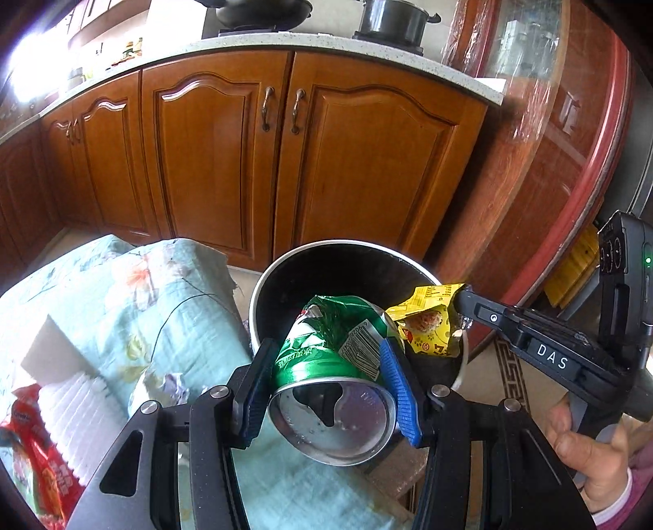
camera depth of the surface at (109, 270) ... 219 millimeters
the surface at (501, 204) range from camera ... 470 millimeters
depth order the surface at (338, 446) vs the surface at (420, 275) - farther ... the surface at (420, 275)
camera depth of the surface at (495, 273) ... 539 millimeters
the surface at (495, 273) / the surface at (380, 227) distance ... 326 millimeters
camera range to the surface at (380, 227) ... 660 millimeters
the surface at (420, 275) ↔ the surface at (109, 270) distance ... 364 millimeters
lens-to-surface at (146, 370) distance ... 157 millimeters
